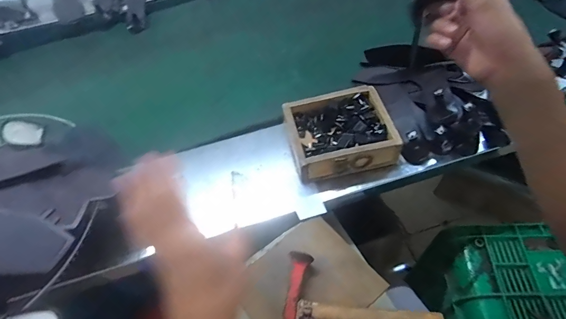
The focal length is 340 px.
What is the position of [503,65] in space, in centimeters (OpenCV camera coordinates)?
(22.1, -9.5, 34.5)

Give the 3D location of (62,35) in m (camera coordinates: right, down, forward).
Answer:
(-0.648, -0.364, 1.008)

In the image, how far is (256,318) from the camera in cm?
46.8

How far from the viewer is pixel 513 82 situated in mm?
346

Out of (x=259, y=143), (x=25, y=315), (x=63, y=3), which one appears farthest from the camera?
(x=63, y=3)

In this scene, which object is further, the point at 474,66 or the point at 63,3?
the point at 63,3

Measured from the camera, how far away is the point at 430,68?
64.6 centimetres

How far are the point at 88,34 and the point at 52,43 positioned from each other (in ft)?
0.360

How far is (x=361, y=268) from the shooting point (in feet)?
1.663

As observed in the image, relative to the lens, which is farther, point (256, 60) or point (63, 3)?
point (63, 3)

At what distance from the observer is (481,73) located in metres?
0.366

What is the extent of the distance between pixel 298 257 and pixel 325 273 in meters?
0.051

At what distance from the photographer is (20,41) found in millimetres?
985

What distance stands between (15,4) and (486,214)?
1.762 m

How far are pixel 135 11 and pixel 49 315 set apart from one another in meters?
0.814

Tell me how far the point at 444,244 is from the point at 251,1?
82.0 centimetres

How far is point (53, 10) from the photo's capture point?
97.5 cm

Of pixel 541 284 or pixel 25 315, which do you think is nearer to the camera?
pixel 25 315

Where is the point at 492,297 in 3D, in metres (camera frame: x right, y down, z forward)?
(0.428, 0.281, 0.701)

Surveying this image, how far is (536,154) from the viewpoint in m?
0.384

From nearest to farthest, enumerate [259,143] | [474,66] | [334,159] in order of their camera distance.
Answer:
[474,66], [334,159], [259,143]

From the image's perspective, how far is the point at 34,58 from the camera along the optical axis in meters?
1.018

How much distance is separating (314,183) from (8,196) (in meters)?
0.462
